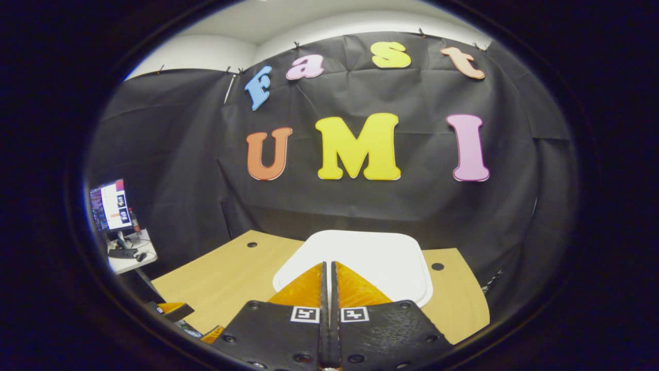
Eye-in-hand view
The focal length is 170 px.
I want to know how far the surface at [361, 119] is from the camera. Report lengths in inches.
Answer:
24.7
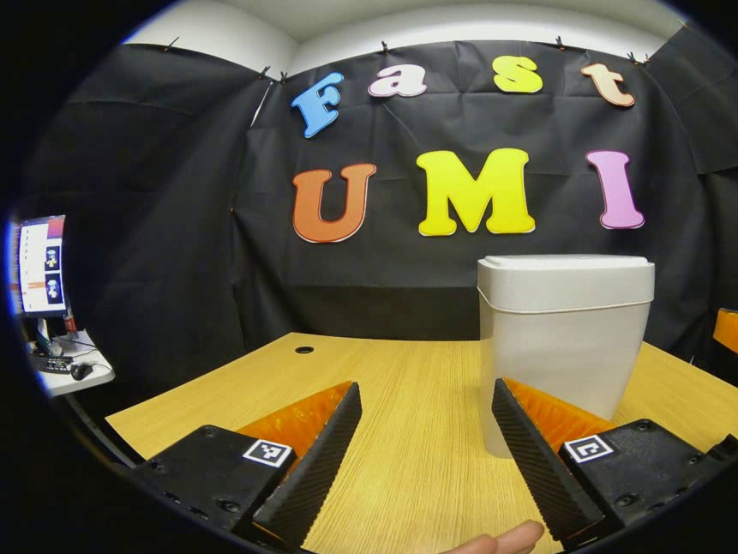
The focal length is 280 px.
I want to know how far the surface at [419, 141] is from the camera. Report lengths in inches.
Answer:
29.5
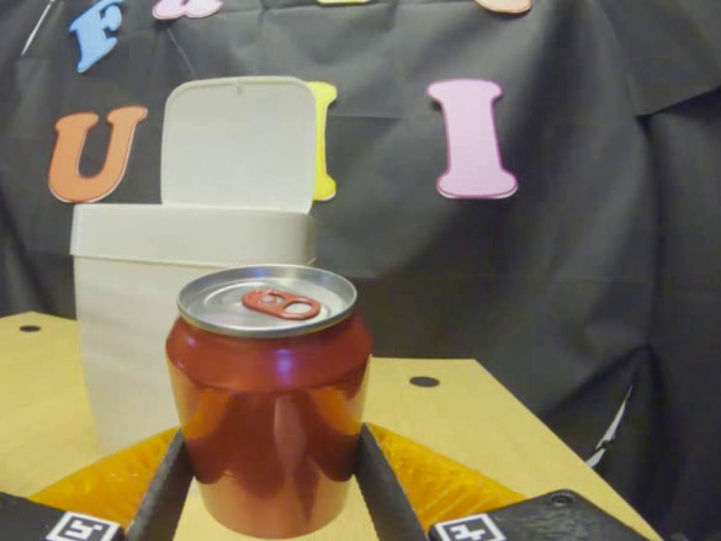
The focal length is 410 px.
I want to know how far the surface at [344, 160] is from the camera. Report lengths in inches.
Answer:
32.2
